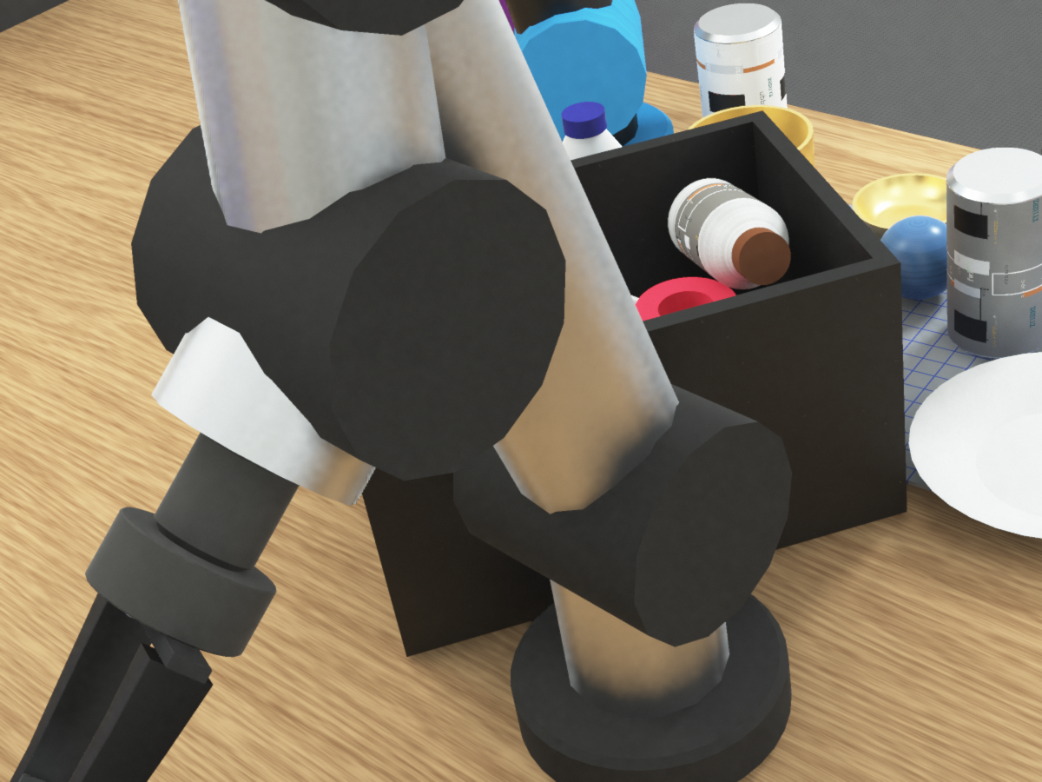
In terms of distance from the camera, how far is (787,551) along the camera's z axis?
94.6 cm

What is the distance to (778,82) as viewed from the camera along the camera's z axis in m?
1.26

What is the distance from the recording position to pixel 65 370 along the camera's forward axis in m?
1.23

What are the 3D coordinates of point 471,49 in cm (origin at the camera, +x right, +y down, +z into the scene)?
(-1.7, -11.7, 56.5)

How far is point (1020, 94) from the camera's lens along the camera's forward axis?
274.0 centimetres

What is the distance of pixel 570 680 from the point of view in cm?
83.6

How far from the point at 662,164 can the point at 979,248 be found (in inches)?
7.93

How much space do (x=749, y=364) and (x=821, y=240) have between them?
0.11 metres

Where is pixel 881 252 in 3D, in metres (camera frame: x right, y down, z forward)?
(0.190, -0.073, 0.866)

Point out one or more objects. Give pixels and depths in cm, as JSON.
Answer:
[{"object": "bottle", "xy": [729, 234], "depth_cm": 91.8}, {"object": "ball", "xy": [919, 255], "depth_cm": 108.7}]

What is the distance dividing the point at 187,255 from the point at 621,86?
71.1 centimetres

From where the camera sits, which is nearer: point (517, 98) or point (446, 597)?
point (517, 98)

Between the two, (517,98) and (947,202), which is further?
(947,202)

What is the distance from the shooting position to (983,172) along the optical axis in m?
1.01

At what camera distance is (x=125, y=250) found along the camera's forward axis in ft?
4.49

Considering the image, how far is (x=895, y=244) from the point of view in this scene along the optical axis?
109.6 cm

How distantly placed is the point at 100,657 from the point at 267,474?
0.11 metres

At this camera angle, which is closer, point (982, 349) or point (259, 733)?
point (259, 733)
